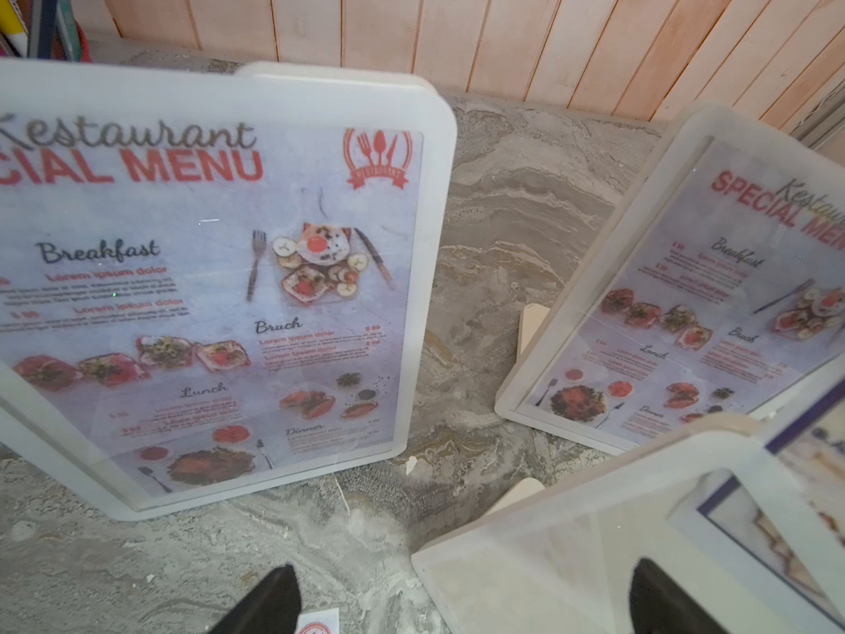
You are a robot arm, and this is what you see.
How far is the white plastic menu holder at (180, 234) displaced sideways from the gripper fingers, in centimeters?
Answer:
left 8.2 centimeters
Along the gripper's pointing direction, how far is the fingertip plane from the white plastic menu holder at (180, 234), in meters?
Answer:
0.054 meters
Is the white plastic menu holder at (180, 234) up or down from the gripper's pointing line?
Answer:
up
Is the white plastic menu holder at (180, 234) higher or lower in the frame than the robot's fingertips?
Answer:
higher
